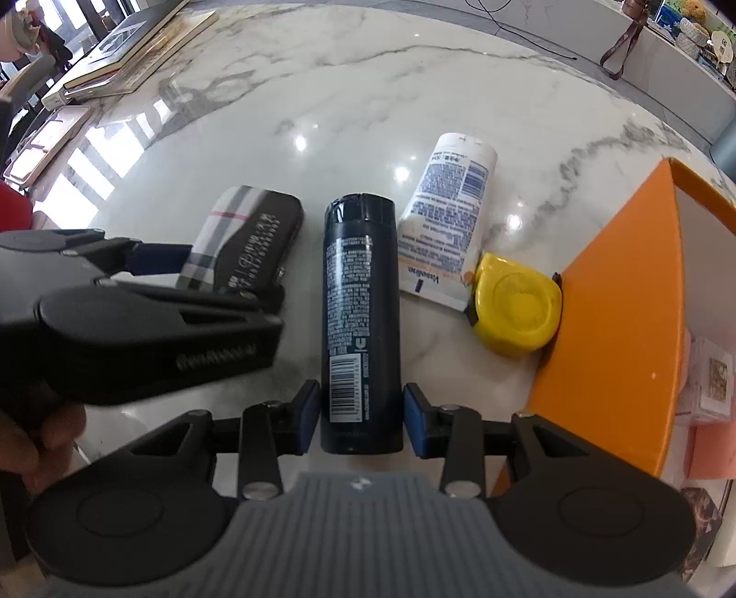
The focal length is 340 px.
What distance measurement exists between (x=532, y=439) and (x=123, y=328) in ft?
0.351

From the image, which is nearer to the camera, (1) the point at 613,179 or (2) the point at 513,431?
(2) the point at 513,431

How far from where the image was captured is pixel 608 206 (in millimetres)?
213

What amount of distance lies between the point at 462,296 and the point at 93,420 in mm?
263

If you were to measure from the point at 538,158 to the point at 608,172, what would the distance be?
0.240 ft

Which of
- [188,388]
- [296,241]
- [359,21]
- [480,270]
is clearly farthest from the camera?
[359,21]

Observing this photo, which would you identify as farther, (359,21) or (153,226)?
(359,21)

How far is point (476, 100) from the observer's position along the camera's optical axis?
0.253 m

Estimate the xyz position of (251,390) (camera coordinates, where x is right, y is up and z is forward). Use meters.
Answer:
(-0.063, -0.046, 0.184)

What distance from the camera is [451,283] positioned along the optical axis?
190 mm

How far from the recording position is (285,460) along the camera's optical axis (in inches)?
6.42

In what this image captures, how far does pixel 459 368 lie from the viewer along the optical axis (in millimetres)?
182

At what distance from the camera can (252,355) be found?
0.117 m

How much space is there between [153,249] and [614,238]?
241 mm

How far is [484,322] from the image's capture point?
6.71 inches

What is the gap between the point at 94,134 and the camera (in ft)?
0.957

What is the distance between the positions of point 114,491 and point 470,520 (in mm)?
64

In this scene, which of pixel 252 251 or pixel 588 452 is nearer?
pixel 588 452

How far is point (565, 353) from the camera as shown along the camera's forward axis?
146mm

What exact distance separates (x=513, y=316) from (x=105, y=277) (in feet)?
0.619

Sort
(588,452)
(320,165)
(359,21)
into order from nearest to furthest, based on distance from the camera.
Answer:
(588,452)
(320,165)
(359,21)

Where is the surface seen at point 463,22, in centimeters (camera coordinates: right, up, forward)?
(41.4, 118.2, 100.2)

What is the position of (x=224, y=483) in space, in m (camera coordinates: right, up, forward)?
(-0.073, -0.091, 0.155)
